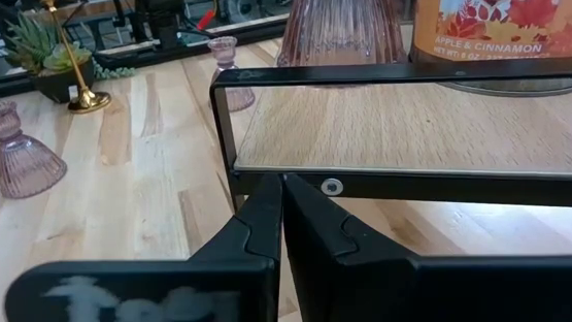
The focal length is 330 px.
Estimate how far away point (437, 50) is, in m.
0.15
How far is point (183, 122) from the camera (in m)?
0.46
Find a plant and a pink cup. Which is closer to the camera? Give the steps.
Plant: at (45, 49), depth ≈ 54.9 cm
Pink cup: at (21, 152), depth ≈ 35.6 cm
Compare the depths: 35.6 < 54.9
Closer to the camera: pink cup
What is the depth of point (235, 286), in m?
0.04
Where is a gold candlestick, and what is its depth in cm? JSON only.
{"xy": [72, 54], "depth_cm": 53.6}
